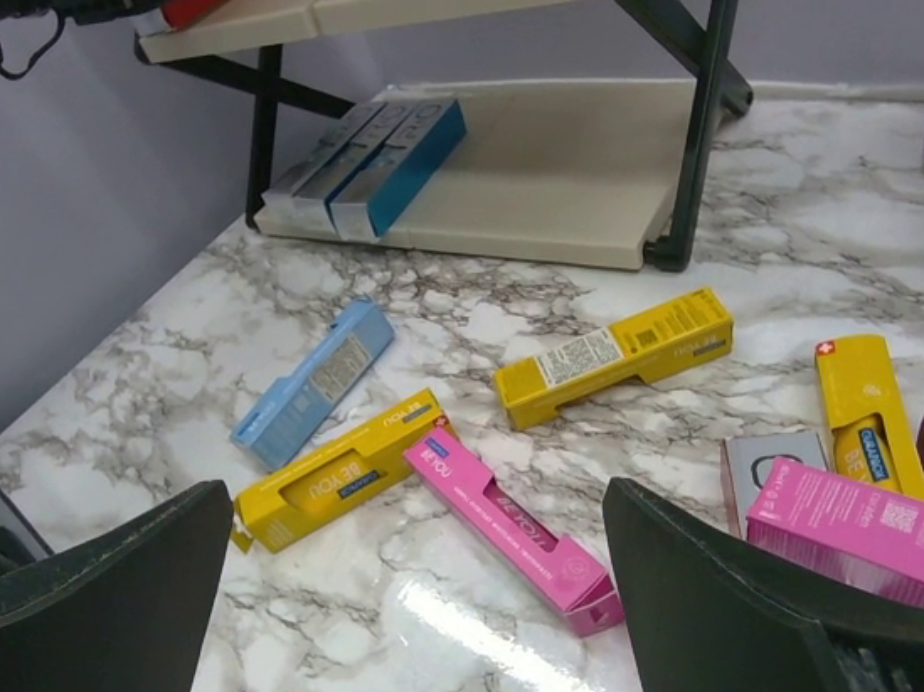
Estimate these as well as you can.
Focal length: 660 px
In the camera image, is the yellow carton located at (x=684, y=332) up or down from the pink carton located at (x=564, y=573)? Up
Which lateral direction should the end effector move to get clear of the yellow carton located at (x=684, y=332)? Left
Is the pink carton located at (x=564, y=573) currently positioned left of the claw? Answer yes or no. No
